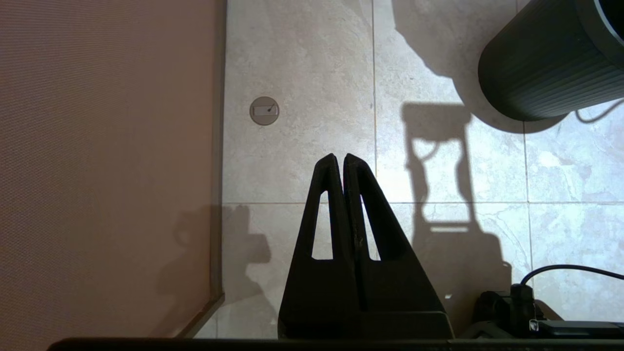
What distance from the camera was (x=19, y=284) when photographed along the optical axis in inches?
8.45

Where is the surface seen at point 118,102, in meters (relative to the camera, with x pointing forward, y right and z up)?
(0.313, -0.188, 0.075)

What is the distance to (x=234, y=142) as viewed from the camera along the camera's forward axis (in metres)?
0.630

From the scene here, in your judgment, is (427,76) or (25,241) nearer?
(25,241)

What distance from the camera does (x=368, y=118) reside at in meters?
0.642

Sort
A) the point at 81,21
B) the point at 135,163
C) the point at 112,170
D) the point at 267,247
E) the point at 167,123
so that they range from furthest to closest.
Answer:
the point at 267,247
the point at 167,123
the point at 135,163
the point at 112,170
the point at 81,21

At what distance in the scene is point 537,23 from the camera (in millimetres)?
461

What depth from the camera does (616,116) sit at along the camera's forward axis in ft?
2.132

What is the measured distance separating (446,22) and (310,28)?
29.0 cm

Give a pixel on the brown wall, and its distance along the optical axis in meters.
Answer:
(107, 161), 0.300 meters

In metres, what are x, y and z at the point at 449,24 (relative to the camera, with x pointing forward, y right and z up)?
(0.667, 0.297, 0.326)

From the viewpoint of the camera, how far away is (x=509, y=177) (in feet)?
2.083

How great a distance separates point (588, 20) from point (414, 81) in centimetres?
30.5

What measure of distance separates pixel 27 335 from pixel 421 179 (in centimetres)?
59.7

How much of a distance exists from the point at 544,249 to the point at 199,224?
656 mm

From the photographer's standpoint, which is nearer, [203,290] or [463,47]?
[203,290]

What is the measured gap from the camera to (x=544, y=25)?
0.447 m

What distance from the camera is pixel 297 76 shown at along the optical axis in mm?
645
